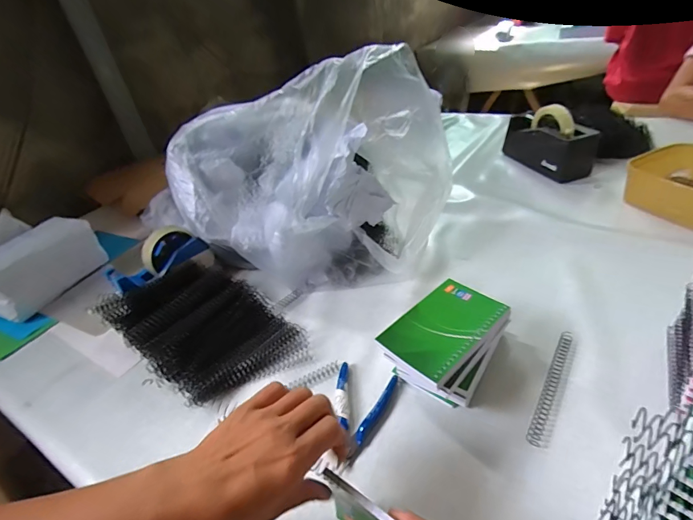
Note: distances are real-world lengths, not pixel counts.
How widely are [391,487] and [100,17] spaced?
1.17 meters

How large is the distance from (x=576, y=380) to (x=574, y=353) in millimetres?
40

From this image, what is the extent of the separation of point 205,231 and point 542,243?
0.55 m

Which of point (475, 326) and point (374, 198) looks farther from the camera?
point (374, 198)

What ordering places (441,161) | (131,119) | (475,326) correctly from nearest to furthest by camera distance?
1. (475,326)
2. (441,161)
3. (131,119)

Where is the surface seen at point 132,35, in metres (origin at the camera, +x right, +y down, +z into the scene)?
(-0.566, -0.594, 1.025)

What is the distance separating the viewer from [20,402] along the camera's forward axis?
501mm

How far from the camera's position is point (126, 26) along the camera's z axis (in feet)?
3.29

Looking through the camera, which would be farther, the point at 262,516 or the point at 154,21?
the point at 154,21

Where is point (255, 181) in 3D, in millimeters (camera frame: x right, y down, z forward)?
(-142, -122, 601)

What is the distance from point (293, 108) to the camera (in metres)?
0.59

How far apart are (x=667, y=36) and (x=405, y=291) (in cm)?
175.9

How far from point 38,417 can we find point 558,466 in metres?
0.60

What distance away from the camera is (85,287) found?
710mm

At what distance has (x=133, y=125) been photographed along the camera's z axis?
1092 millimetres

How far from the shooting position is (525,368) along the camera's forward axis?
0.44m

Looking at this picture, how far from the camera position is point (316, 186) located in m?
0.52

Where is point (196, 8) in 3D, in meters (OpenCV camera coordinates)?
(-0.462, -0.773, 1.190)

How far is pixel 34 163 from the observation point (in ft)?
2.63

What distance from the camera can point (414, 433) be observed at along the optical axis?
1.340 feet

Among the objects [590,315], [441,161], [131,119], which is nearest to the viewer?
[590,315]

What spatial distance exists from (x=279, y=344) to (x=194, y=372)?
11.0cm
